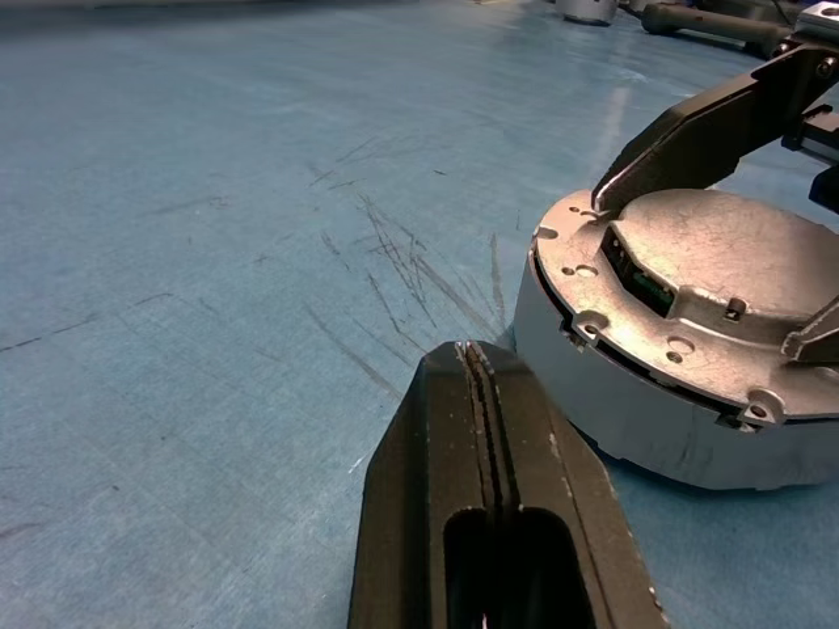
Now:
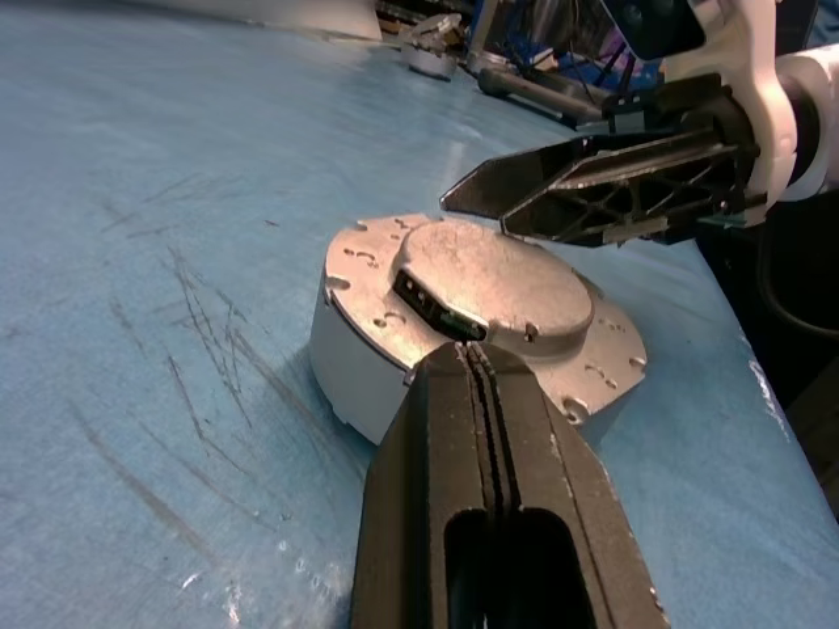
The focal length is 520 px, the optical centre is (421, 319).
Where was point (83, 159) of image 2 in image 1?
[289, 132]
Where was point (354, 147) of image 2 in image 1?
[511, 101]
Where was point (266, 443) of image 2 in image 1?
[448, 338]
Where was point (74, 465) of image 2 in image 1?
[313, 343]
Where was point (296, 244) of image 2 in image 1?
[463, 188]
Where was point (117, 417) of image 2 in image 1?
[337, 314]
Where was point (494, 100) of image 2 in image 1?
[661, 38]
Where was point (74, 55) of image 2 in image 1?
[271, 52]
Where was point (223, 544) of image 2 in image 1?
hidden
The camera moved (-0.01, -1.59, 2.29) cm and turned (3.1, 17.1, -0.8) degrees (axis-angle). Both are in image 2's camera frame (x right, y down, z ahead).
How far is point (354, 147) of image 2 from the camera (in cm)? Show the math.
In image 1: (511, 101)
Lens distortion: small
With the camera's turn undone = (511, 101) rotated by (-3.1, -17.1, 0.8) degrees = (357, 135)
Parallax in y = 135 - 147 = -12 px
Pixels from centre = 135 - 319 = -184 px
Depth = (focal length × move down - pixels from centre × move ahead) / parallax = (520 × (-1.59) - (-184) × 2.29) / (-12) = (-826.8 - (-421.36)) / (-12) = -405.44 / (-12) = 33.8 cm
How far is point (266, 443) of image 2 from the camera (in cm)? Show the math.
In image 1: (448, 338)
Lens distortion: small
With the camera's turn undone = (448, 338) rotated by (-3.1, -17.1, 0.8) degrees = (289, 367)
Parallax in y = 367 - 443 = -76 px
Pixels from centre = 367 - 319 = 48 px
Depth = (focal length × move down - pixels from centre × move ahead) / parallax = (520 × (-1.59) - 48 × 2.29) / (-76) = (-826.8 - 109.92) / (-76) = -936.72 / (-76) = 12.3 cm
